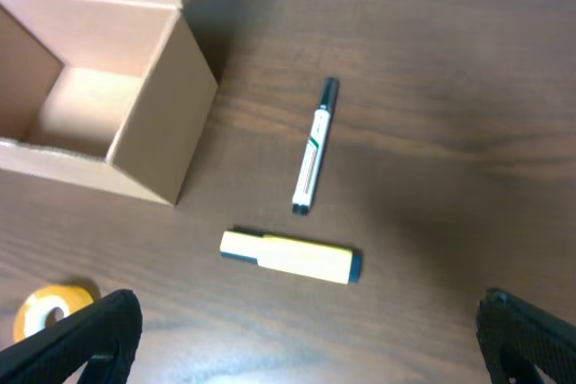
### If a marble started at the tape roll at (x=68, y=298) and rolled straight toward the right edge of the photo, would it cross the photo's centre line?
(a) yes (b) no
(a)

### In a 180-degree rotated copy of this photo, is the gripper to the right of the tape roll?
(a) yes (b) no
(b)

